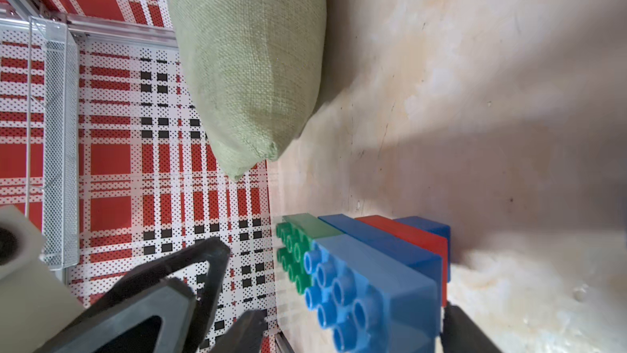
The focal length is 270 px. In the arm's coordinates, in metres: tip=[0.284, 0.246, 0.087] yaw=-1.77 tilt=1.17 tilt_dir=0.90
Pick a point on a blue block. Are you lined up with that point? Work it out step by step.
Blue block: at (370, 298)
Going straight down, the gripper lands at: (349, 331)
Offset right in the picture ≈ 0.013 m
Offset up in the picture ≈ 0.017 m
Picture right, in the arm's axes = (cos(yaw), sin(yaw)) = (cos(-1.77), sin(-1.77)) = (-0.198, -0.980)
Picture up, in the arm's axes = (-sin(yaw), cos(yaw)) = (0.980, -0.198)
Move = offset right * picture right + offset up * picture up = 0.013 * (-0.198, -0.980) + 0.017 * (0.980, -0.198) = (0.014, -0.016) m
Target = tip + move = (0.284, 0.246) + (0.014, -0.016) = (0.298, 0.230) m
Length of the move = sqrt(0.014^2 + (-0.016)^2) = 0.021 m
Lined up (within 0.02 m)? 0.021 >= 0.02, so no
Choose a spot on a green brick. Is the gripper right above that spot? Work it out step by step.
Green brick: at (301, 228)
Going straight down, the gripper lands at: (349, 331)
Offset right in the picture ≈ -0.059 m
Offset up in the picture ≈ 0.024 m
Picture right, in the arm's axes = (cos(yaw), sin(yaw)) = (cos(-1.77), sin(-1.77)) = (-0.198, -0.980)
Picture up, in the arm's axes = (-sin(yaw), cos(yaw)) = (0.980, -0.198)
Move = offset right * picture right + offset up * picture up = -0.059 * (-0.198, -0.980) + 0.024 * (0.980, -0.198) = (0.035, 0.053) m
Target = tip + move = (0.284, 0.246) + (0.035, 0.053) = (0.319, 0.299) m
Length of the move = sqrt(0.035^2 + 0.053^2) = 0.064 m
Lined up (within 0.02 m)? 0.064 >= 0.02, so no
